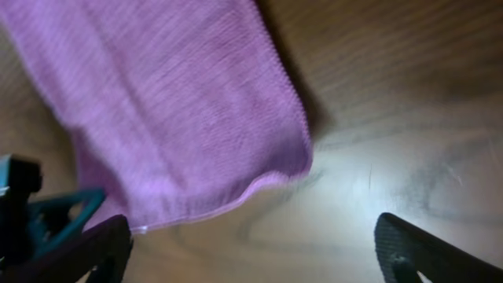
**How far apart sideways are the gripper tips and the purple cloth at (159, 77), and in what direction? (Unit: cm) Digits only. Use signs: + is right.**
-7.3

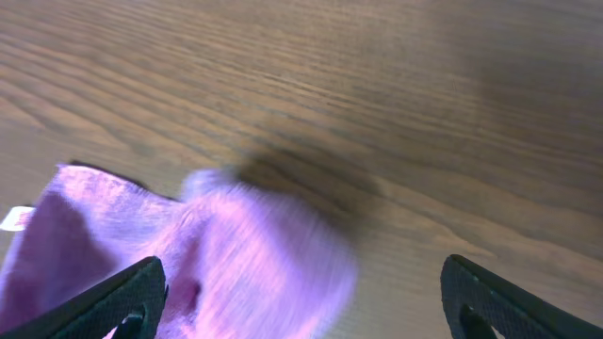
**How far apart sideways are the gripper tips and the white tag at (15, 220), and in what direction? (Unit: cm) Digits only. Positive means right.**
-23.4

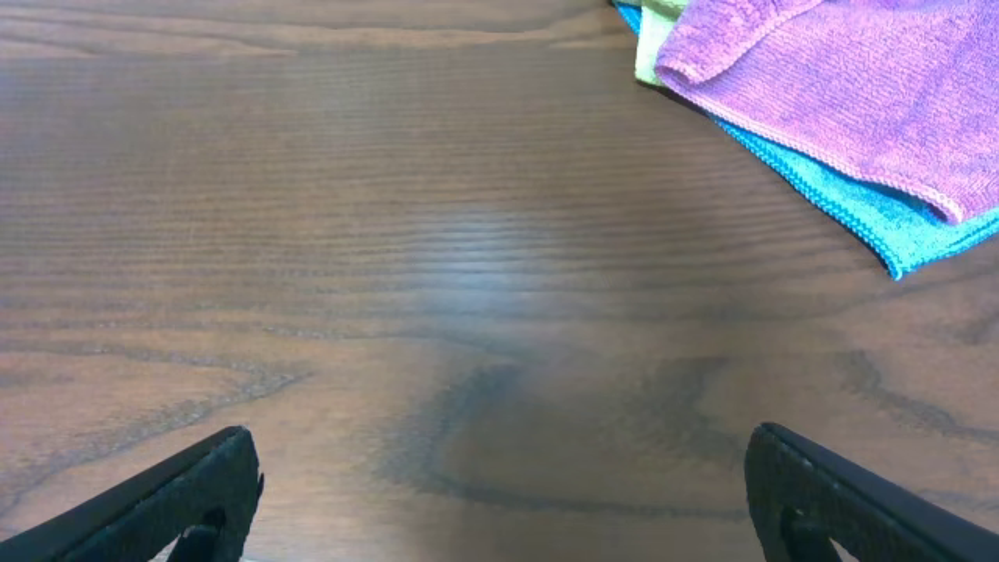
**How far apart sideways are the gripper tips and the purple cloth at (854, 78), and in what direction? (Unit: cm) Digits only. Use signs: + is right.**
15.2

